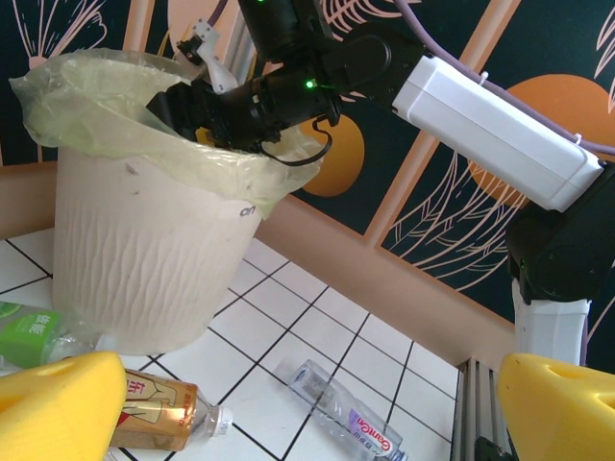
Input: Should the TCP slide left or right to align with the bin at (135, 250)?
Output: Left.
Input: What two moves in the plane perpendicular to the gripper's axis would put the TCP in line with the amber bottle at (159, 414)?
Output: Left 144 mm and down 247 mm.
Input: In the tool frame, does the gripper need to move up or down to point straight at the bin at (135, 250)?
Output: Down.
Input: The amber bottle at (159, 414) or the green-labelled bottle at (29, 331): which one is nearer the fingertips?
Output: The amber bottle.
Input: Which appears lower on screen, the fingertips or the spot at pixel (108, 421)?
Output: The spot at pixel (108, 421).
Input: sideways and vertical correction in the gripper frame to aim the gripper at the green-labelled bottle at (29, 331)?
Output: Left 289 mm and down 192 mm.
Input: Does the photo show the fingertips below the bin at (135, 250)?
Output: Yes.
